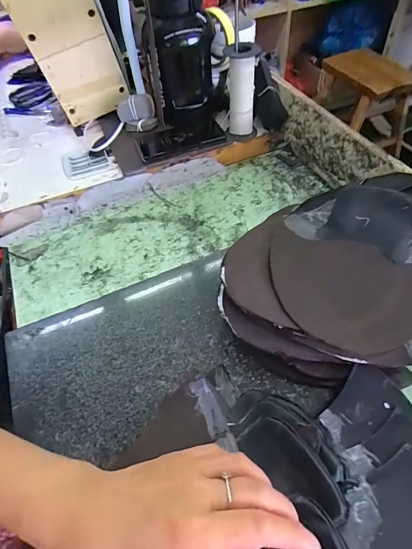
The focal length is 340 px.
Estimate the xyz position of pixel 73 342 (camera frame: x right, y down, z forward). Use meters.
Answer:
(-0.151, 0.078, 0.391)

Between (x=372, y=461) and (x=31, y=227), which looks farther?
(x=31, y=227)

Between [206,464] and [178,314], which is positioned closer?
[206,464]

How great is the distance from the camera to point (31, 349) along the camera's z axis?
39.1 cm

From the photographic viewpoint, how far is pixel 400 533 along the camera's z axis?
23.4 cm

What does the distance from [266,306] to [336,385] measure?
0.353 ft

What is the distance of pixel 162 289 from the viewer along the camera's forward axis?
16.89 inches

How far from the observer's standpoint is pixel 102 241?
0.531m

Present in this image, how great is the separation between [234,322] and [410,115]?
2653 mm

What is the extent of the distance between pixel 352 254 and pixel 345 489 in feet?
0.688

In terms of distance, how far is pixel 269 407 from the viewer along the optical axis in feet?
0.957

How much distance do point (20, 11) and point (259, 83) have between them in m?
0.395

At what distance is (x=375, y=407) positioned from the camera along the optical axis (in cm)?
30.9

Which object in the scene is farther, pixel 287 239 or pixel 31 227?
pixel 31 227

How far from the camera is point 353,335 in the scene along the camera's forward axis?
30.4 cm

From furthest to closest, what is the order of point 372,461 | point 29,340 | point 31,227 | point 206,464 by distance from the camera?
point 31,227
point 29,340
point 372,461
point 206,464

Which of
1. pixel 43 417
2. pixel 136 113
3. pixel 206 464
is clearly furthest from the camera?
pixel 136 113

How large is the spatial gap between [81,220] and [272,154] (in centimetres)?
37.4

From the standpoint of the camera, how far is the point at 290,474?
266mm

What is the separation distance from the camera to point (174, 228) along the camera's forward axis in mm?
542

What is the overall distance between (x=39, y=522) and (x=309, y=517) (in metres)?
0.172

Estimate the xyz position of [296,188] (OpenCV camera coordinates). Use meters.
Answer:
(0.156, -0.148, 0.588)

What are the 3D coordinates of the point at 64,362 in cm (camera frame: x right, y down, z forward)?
(-15.7, 9.7, 37.9)
